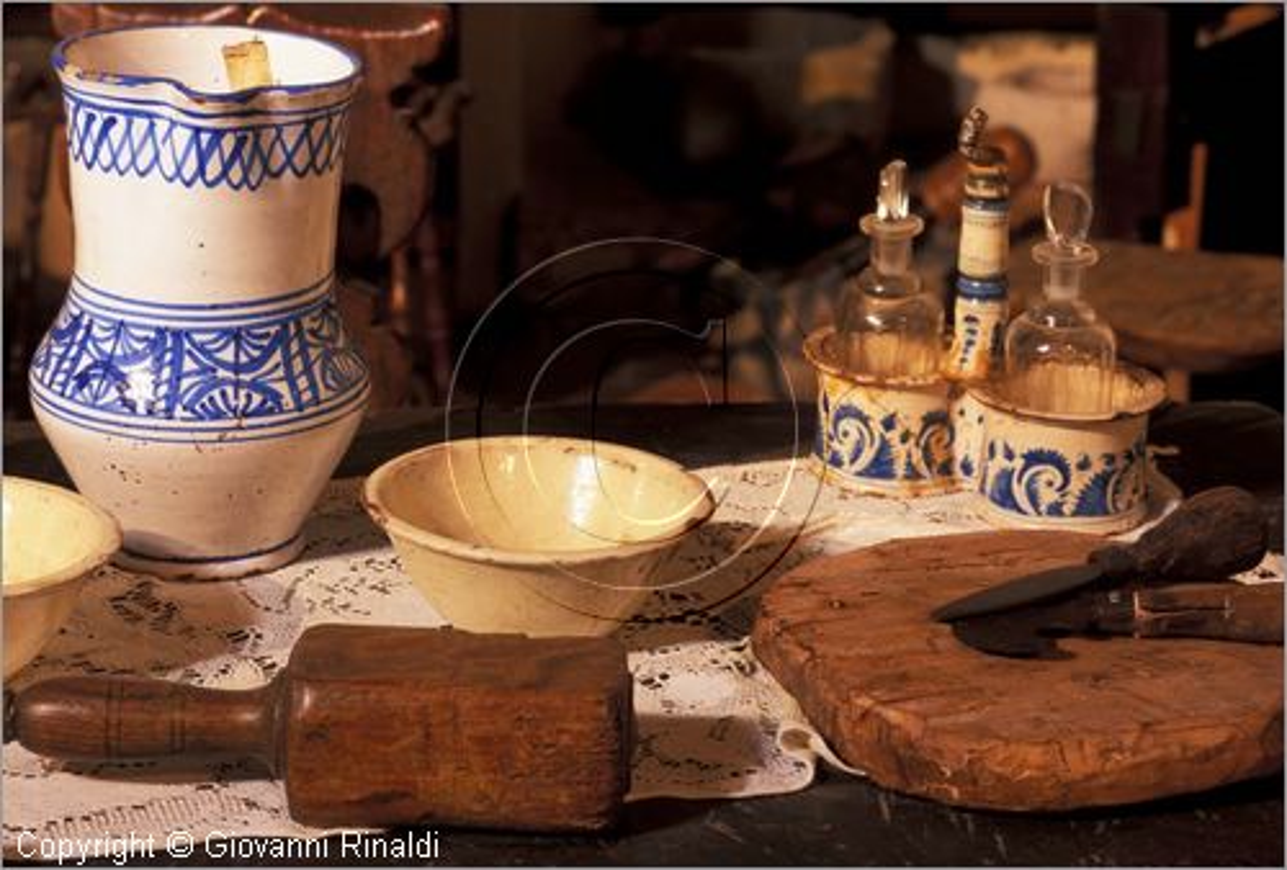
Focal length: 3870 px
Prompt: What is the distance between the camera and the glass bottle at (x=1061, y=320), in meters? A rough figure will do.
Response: 1.9 m

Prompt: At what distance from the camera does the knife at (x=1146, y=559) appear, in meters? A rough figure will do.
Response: 1.8 m

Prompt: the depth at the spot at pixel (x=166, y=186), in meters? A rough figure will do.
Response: 1.8 m

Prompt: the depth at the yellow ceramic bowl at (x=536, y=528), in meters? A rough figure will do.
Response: 1.9 m

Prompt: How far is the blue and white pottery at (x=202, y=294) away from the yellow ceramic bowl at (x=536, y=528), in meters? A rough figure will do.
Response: 0.2 m

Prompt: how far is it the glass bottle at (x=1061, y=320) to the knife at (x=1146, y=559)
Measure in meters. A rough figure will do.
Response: 0.2 m

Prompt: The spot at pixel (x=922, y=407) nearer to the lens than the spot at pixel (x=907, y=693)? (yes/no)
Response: no

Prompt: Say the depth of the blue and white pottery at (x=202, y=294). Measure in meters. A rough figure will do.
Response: 1.8 m

